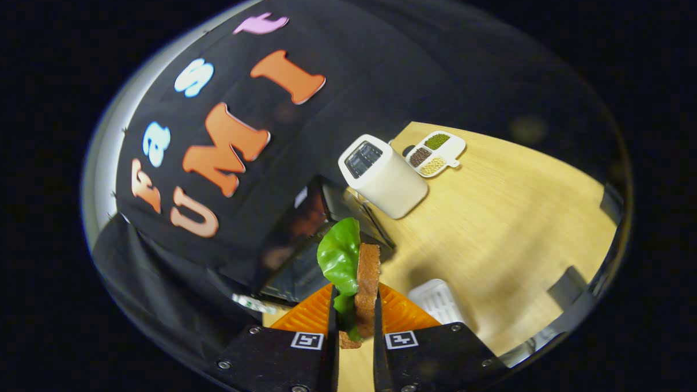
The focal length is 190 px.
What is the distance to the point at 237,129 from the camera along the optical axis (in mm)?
583

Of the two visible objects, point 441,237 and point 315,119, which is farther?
point 315,119

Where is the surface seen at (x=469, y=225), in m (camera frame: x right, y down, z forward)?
(0.234, 0.061, 0.306)

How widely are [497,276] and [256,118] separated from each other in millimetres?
841

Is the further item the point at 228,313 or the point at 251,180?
the point at 228,313

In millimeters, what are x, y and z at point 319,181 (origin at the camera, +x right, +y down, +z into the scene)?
(-67, -39, 439)

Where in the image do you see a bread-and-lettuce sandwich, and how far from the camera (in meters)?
[360, 280], 0.113 meters

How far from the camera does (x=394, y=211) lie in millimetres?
408

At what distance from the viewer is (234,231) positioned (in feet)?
2.656

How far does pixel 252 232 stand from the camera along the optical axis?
2.742 feet

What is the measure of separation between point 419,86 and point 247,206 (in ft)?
3.087

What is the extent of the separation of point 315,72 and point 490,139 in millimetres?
621

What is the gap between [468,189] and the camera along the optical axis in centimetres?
35.3

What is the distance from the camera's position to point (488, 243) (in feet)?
0.843

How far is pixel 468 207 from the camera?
329 mm

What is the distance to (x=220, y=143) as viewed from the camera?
0.588 meters

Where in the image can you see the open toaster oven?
[313, 246]

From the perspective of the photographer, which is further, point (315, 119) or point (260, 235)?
point (260, 235)

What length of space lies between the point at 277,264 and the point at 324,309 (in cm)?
28.1
